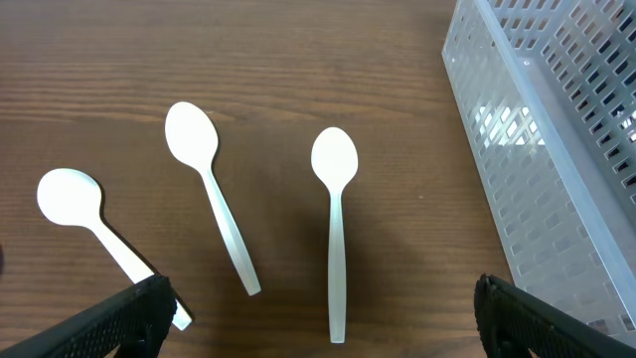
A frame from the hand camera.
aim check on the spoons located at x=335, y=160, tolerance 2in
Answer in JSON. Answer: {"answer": true}
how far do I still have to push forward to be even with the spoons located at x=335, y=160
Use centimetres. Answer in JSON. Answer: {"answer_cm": 16.9}
